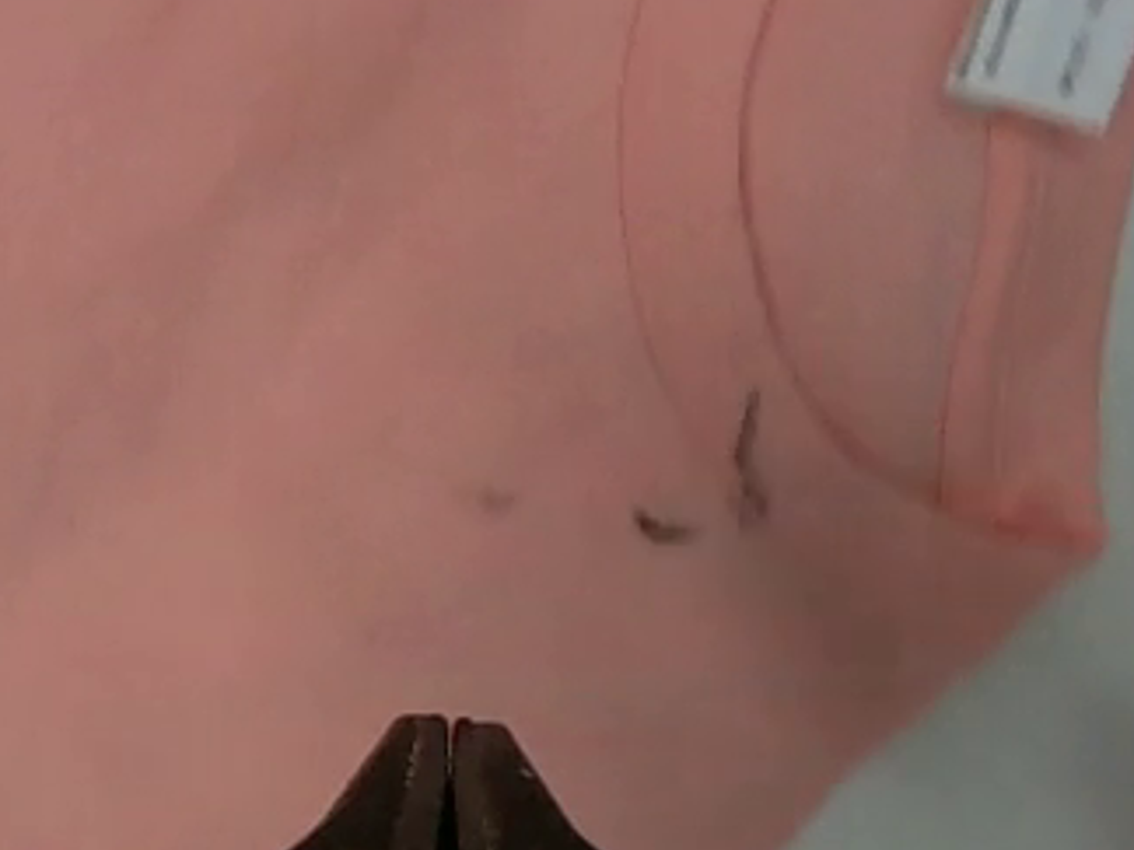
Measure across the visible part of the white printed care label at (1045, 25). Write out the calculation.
Physical span ≈ 2.7 cm
Endpoints: (985, 2), (1131, 59)
Apparent span = sqrt((1131 - 985)^2 + (59 - 2)^2) = 157 px
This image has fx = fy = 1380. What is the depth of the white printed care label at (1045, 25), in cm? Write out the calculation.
Distance = focal length * physical span / apparent span = 1380 * 2.7 / 157 = 23.7 cm
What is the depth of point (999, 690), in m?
0.265
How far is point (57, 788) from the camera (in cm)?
27.5
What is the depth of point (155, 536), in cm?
25.8
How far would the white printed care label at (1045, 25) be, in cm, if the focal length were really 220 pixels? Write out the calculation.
Distance = focal length * physical span / apparent span = 220 * 2.7 / 157 = 3.8 cm
